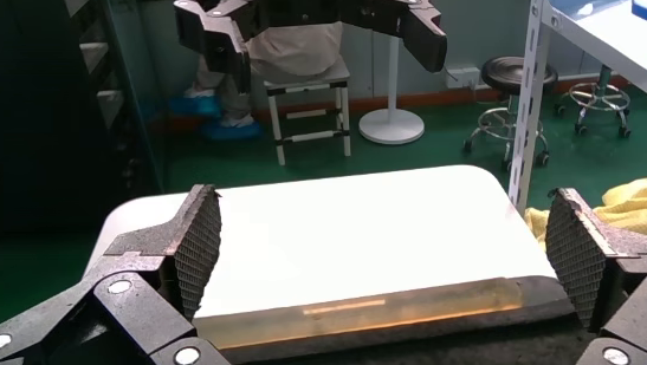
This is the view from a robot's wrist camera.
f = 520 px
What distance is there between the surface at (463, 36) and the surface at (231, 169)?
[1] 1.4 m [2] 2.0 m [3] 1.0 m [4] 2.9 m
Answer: [1]
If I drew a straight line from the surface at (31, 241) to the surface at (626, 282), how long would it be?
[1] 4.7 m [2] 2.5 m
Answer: [2]
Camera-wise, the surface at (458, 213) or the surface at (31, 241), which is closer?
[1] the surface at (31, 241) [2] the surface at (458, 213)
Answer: [2]
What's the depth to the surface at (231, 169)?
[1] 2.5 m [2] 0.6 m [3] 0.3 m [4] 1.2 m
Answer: [1]
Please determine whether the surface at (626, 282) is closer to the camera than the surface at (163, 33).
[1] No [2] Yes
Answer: [2]
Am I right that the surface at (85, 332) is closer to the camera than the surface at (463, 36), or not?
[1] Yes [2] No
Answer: [1]
